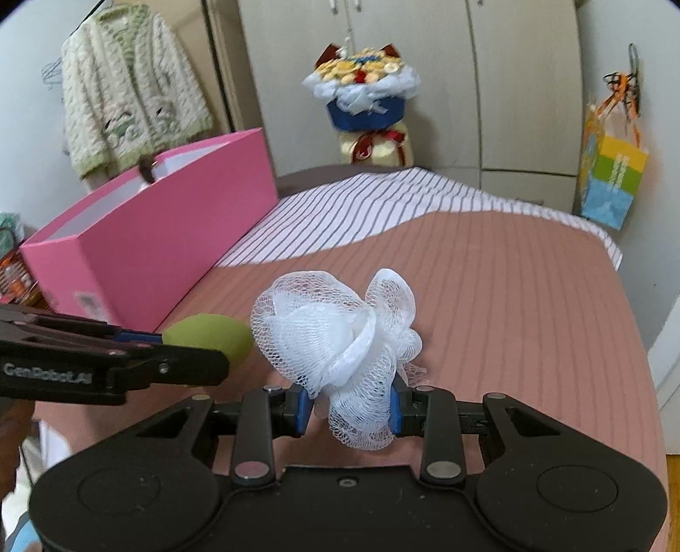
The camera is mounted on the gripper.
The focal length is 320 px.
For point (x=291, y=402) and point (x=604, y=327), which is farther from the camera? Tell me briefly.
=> The farther one is point (x=604, y=327).
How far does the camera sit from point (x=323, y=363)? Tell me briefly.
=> About 106 mm.
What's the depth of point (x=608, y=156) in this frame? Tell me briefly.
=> About 431 mm from the camera.
